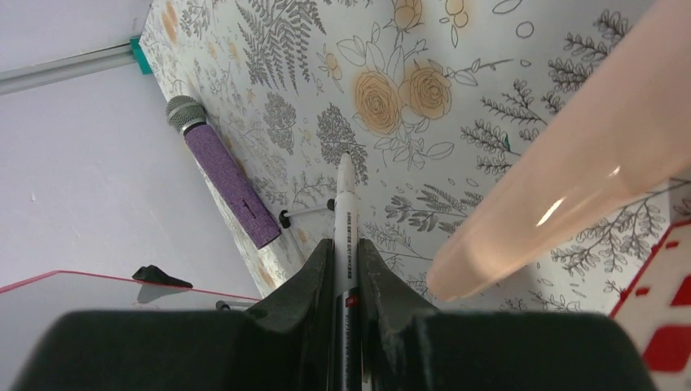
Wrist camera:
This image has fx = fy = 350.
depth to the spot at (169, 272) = 31.3 inches
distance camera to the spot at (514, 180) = 5.0 inches
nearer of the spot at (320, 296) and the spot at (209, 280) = the spot at (320, 296)
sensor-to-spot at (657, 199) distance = 4.7 inches
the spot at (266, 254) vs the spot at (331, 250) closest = the spot at (331, 250)
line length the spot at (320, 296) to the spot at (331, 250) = 1.5 inches
